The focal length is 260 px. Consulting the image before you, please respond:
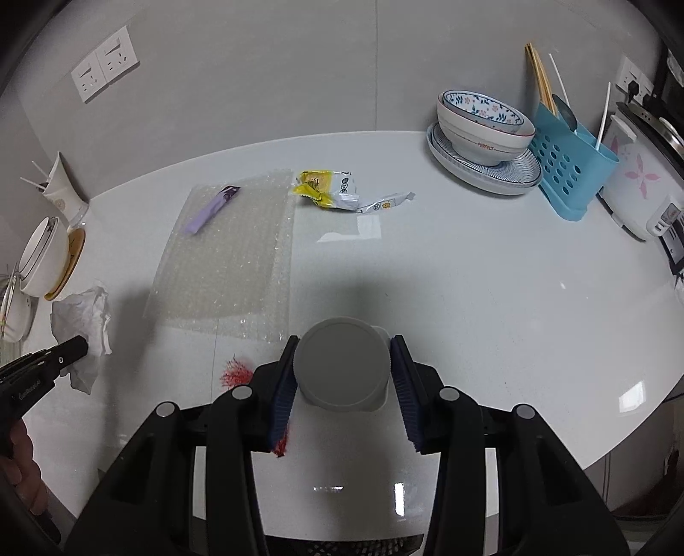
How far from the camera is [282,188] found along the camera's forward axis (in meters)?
0.332

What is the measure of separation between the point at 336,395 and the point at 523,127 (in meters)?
0.389

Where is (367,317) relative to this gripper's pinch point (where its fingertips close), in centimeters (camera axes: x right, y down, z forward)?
(1.7, -0.1, 11.1)

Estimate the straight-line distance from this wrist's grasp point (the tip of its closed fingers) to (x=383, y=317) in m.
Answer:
0.115

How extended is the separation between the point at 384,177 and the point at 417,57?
0.204m

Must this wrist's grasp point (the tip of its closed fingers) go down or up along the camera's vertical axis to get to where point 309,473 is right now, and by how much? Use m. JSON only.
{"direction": "down", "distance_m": 0.124}

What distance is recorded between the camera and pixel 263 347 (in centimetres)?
23.0

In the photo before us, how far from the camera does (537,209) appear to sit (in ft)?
0.996

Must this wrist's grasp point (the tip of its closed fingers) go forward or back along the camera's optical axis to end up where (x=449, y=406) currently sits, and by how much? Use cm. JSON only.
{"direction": "back", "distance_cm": 6.3}

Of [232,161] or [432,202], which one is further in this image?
[232,161]

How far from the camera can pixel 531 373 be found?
20.0 cm

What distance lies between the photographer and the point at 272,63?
27.7cm

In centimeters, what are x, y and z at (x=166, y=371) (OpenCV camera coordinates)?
(-19.1, 9.7, 21.8)

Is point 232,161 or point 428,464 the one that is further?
point 232,161

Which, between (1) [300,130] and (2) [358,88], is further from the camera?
(1) [300,130]

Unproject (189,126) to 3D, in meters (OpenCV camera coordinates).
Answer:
(-0.278, -0.268, 0.344)

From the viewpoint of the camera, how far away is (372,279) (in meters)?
0.260

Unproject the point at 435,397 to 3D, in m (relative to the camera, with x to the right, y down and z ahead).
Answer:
(0.027, 0.036, 0.072)

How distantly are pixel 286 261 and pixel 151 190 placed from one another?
1.151 ft

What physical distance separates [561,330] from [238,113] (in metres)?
0.544

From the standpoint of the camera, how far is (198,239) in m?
0.299

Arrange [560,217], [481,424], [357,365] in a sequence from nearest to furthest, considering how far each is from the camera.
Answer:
[481,424] < [357,365] < [560,217]

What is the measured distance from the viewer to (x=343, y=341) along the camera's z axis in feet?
0.312

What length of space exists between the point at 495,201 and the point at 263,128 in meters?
0.382

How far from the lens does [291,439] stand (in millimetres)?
189

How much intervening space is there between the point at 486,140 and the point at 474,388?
0.281 metres

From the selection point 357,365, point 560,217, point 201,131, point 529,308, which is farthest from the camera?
point 201,131
